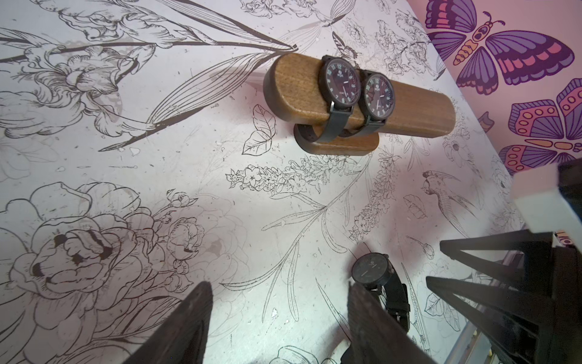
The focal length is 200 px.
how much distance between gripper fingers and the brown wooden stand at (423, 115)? About 24.3cm.
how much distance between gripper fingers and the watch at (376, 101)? About 17.4cm.
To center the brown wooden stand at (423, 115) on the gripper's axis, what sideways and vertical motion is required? 16.2cm right; 4.3cm up.
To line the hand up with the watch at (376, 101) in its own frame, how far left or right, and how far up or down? 8.9cm right; 6.2cm up.
